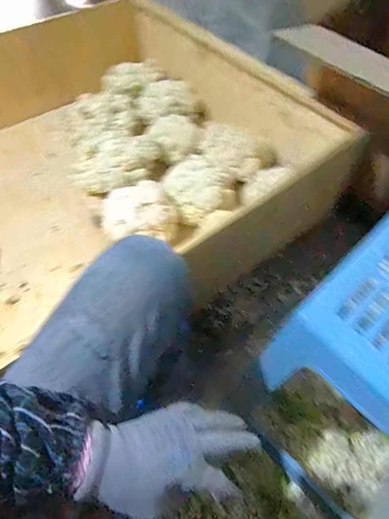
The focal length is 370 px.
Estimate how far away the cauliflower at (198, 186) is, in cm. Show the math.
Endpoints: (179, 213), (235, 179)
Actual span: about 17.2 cm
Apparent span = sqrt((235 - 179)^2 + (213 - 179)^2) = 66 px
Depth = focal length * actual span / apparent span = 370 * 17.2 / 66 = 96.4 cm
